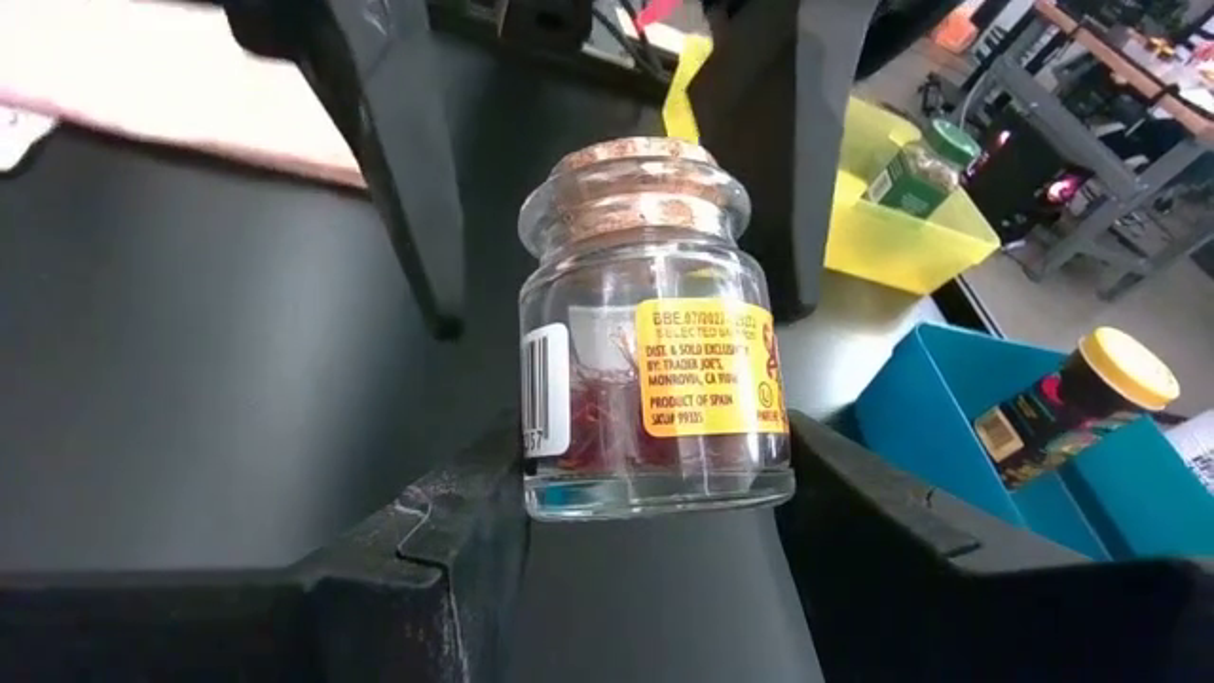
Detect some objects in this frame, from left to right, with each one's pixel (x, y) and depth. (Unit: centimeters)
gray desk: [203, 363], 24.5 cm
yellow plastic bin: [871, 241], 46.6 cm
green spice jar: [926, 171], 47.8 cm
dark bottle yellow cap: [1125, 365], 32.4 cm
gray desk: [1127, 192], 264.5 cm
blue plastic bin: [1129, 494], 39.1 cm

